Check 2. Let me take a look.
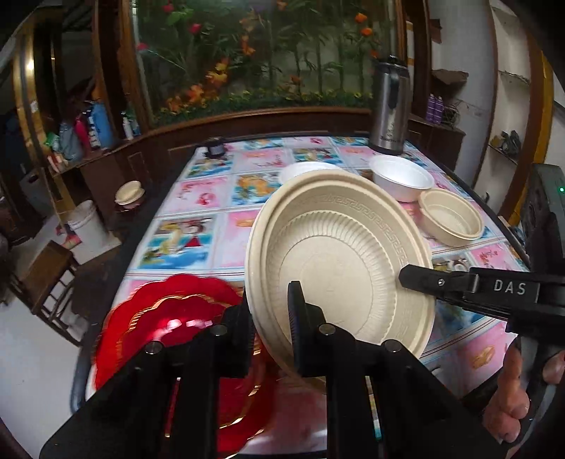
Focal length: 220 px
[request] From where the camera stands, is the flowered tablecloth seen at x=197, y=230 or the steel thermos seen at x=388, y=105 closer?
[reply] flowered tablecloth
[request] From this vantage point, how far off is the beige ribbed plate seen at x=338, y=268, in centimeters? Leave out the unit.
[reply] 15.9
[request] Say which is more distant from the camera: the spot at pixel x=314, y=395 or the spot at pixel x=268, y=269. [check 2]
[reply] spot at pixel x=314, y=395
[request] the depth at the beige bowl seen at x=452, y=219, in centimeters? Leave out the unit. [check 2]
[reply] 33.3
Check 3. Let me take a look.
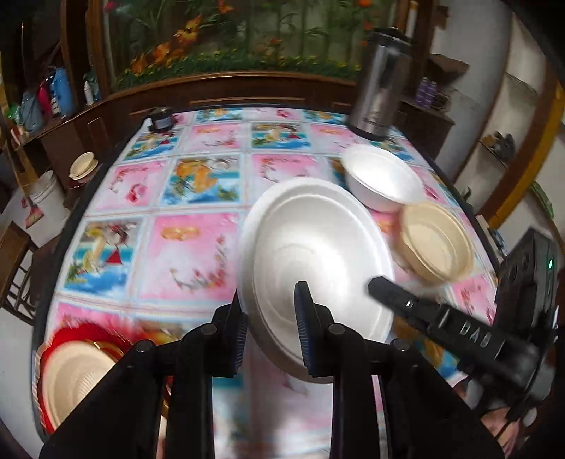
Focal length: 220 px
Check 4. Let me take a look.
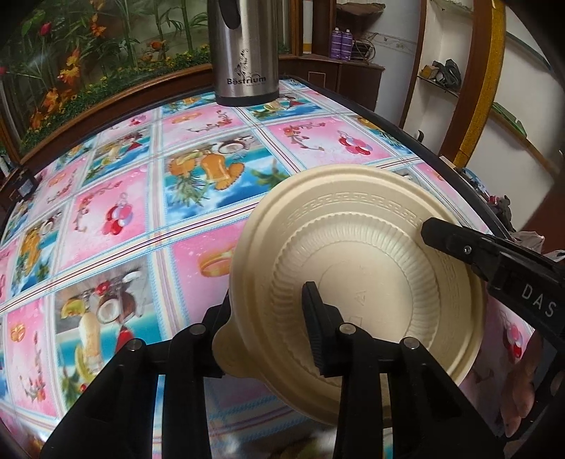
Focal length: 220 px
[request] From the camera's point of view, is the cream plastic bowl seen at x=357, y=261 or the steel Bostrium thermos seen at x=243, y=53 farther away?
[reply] steel Bostrium thermos
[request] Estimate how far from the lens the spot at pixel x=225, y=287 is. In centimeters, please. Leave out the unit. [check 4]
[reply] 14.2
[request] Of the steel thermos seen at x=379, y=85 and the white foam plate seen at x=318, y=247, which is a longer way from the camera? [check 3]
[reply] steel thermos
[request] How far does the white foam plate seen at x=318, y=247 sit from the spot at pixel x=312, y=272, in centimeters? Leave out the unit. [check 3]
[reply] 2.1
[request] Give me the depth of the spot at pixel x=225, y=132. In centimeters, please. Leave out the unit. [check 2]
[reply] 127.2
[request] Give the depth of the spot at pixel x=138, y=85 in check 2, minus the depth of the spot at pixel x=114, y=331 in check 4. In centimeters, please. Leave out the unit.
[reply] 88.7
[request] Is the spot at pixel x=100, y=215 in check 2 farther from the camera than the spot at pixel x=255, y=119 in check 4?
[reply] Yes
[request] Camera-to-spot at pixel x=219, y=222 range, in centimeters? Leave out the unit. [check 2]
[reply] 38.0
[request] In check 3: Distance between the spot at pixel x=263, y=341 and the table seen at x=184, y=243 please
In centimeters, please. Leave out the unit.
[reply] 20.3
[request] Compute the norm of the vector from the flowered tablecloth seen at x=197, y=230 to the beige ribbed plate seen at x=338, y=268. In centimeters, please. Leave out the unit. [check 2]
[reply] 27.9
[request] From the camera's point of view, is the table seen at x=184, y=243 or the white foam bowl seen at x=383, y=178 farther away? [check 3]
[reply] white foam bowl
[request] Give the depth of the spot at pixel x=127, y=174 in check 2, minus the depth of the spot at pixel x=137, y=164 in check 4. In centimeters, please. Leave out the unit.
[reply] 100.5
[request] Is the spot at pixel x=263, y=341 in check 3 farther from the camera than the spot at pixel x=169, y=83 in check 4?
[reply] No
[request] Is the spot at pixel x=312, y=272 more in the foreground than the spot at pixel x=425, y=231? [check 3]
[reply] Yes
